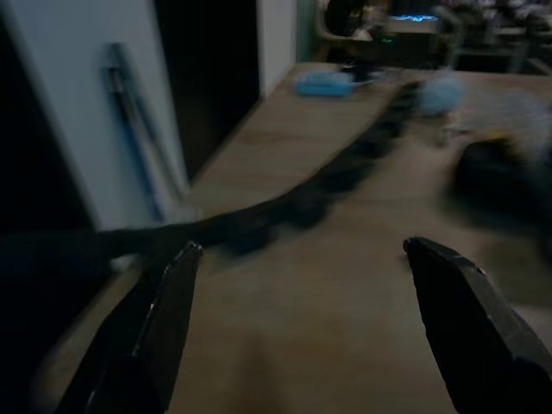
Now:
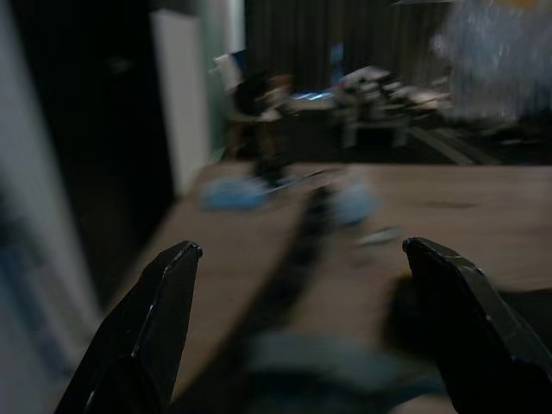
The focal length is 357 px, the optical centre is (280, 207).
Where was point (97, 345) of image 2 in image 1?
on the gripper
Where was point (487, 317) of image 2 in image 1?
on the gripper
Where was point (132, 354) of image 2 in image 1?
on the gripper
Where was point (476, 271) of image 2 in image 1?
on the gripper
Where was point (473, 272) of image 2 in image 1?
on the gripper
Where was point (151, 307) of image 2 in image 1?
on the gripper
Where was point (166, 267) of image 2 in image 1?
on the gripper
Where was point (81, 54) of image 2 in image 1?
out of view
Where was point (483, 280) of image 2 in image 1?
on the gripper
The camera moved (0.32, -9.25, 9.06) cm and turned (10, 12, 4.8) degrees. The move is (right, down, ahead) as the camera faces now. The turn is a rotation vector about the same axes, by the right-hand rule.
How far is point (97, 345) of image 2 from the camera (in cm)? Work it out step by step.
Same point in image 1: it moves with the camera, so can't triangulate
Estimated depth: about 7.3 cm
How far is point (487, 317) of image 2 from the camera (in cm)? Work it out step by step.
Same point in image 1: it moves with the camera, so can't triangulate
Estimated depth: about 7.1 cm
